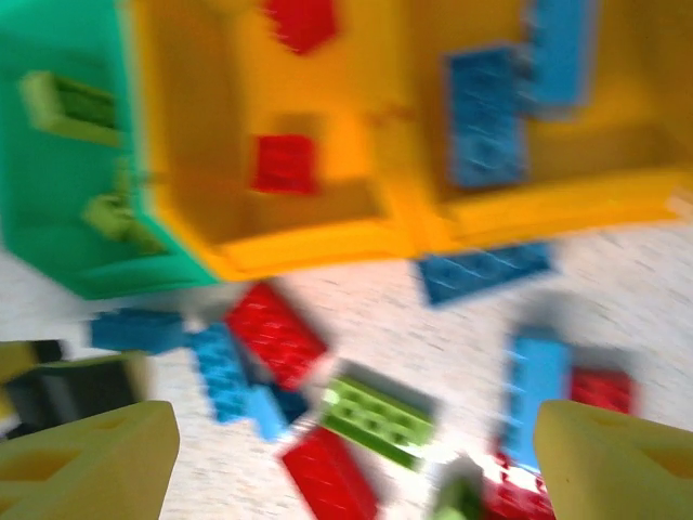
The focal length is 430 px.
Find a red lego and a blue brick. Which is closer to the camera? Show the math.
Red lego: at (321, 466), depth ≈ 24.6 cm
Blue brick: at (453, 276), depth ≈ 21.3 cm
Comparison: 21.3 < 24.6
Answer: blue brick
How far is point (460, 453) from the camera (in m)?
0.239
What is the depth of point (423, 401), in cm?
24.5
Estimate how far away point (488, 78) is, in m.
0.198
